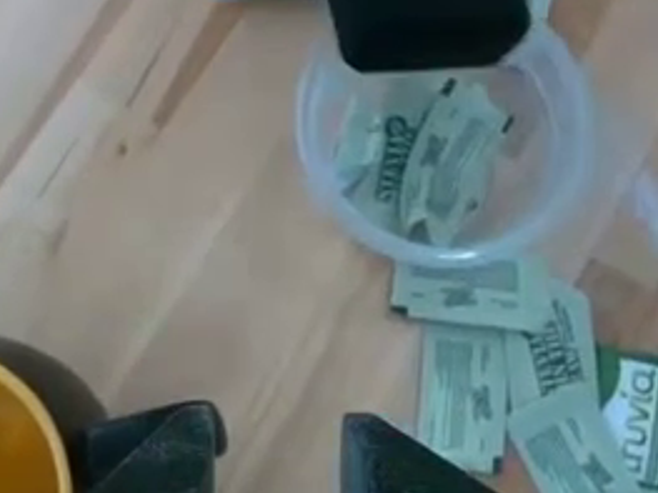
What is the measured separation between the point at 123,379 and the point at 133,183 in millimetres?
81

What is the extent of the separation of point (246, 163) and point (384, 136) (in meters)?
0.057

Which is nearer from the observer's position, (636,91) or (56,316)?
(56,316)

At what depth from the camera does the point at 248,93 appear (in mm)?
351

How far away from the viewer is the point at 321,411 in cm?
32.2

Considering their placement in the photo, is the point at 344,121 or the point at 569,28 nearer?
the point at 344,121

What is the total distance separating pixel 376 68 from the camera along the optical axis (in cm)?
27.7

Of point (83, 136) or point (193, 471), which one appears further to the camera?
point (83, 136)

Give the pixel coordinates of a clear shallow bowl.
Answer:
[321, 133]

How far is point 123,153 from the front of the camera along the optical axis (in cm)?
33.6

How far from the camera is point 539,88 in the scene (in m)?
0.370

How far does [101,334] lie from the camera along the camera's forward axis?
0.316 metres

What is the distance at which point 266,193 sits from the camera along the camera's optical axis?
1.120 feet

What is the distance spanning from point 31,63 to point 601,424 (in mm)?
279

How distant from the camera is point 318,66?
1.157ft

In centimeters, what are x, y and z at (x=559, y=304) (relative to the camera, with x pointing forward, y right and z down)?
(34.5, 9.2, 2.4)

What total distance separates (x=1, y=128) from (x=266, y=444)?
17.2 centimetres

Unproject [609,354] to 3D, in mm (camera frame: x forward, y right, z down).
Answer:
(344, 112, 44)
